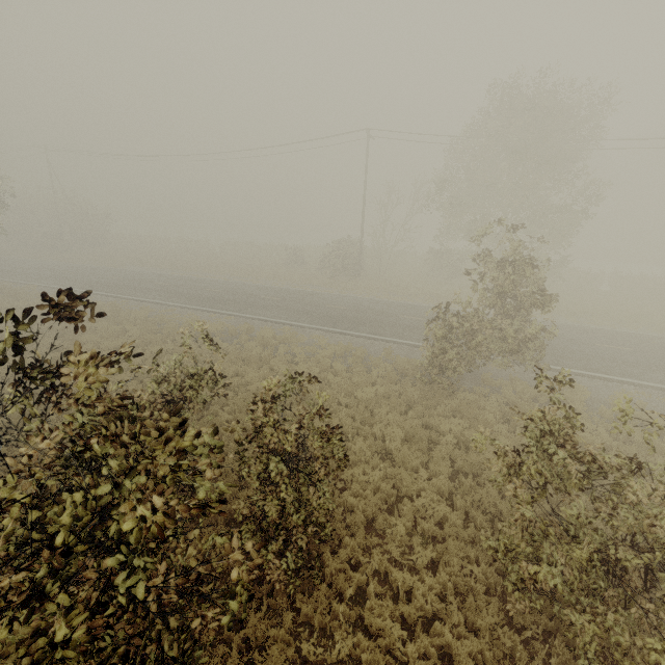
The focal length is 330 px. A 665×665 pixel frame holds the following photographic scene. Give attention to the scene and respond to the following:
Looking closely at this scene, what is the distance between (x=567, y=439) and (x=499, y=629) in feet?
11.0

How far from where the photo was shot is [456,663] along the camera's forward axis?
521cm

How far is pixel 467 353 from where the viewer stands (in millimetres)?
12500

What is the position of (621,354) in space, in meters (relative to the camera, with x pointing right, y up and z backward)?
(13.75, -1.06, -15.80)

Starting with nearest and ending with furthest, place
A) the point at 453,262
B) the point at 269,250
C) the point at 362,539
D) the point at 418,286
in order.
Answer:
1. the point at 362,539
2. the point at 418,286
3. the point at 453,262
4. the point at 269,250

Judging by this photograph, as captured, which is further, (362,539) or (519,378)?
(519,378)

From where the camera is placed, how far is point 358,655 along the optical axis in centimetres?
540

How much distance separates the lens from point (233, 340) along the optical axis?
17.2 m

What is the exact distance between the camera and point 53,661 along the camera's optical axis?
8.61ft

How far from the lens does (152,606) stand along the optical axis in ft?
9.73

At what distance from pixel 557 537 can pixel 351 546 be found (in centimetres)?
377

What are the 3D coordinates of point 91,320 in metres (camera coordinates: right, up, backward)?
(-2.50, 0.12, -3.46)

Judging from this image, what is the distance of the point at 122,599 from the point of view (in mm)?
2762

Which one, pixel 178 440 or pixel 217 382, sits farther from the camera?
pixel 217 382

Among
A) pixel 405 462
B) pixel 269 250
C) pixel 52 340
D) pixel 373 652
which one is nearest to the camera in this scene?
pixel 373 652

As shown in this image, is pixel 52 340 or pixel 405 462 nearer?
pixel 405 462

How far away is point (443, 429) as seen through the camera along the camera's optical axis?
33.7ft

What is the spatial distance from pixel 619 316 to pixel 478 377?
576 inches

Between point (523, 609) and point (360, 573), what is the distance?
2701 millimetres

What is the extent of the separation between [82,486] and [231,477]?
6.05 meters
